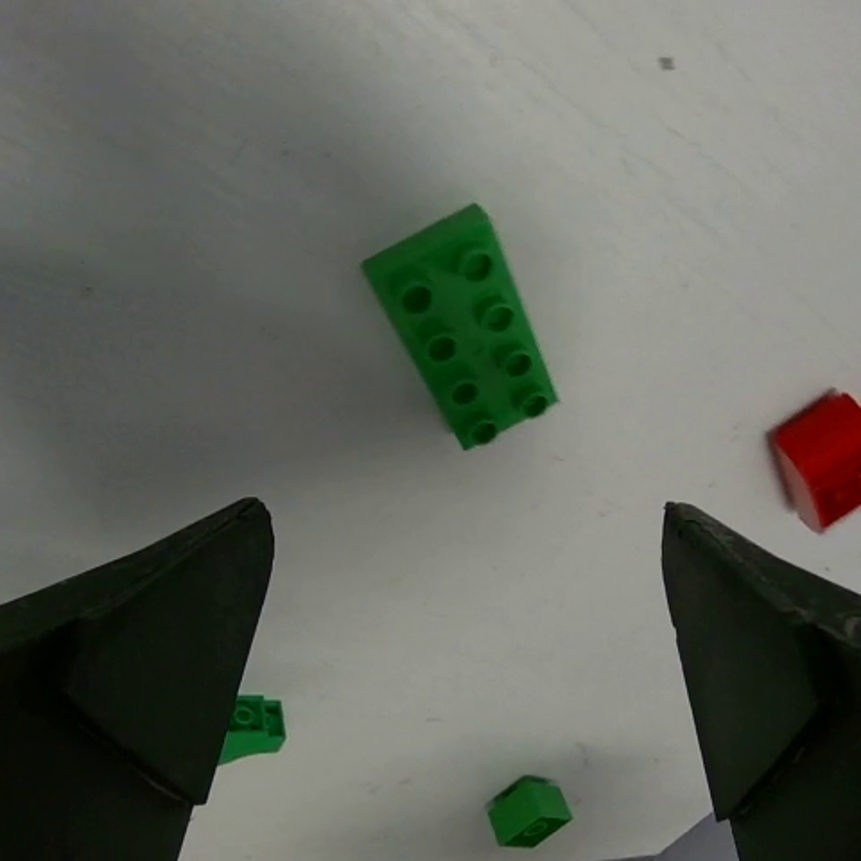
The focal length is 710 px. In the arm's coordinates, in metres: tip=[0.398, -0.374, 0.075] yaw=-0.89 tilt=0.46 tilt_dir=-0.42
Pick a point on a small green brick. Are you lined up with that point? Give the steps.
Small green brick: at (528, 811)
Going straight down, the gripper lands at: (386, 378)
Offset right in the picture ~ 0.046 m
Offset up in the picture ~ -0.283 m
Picture right, in the arm's axes = (cos(yaw), sin(yaw)) = (cos(-0.89), sin(-0.89)) = (0.629, -0.777)
Picture up, in the arm's axes = (-sin(yaw), cos(yaw)) = (0.777, 0.629)
Move = offset right * picture right + offset up * picture up = 0.046 * (0.629, -0.777) + (-0.283) * (0.777, 0.629) = (-0.191, -0.214) m
Target = tip + move = (0.398, -0.374) + (-0.191, -0.214) = (0.207, -0.588) m
Length of the move = sqrt((-0.191)**2 + (-0.214)**2) = 0.287 m
Lined up (within 0.02 m)? 0.287 >= 0.02, so no
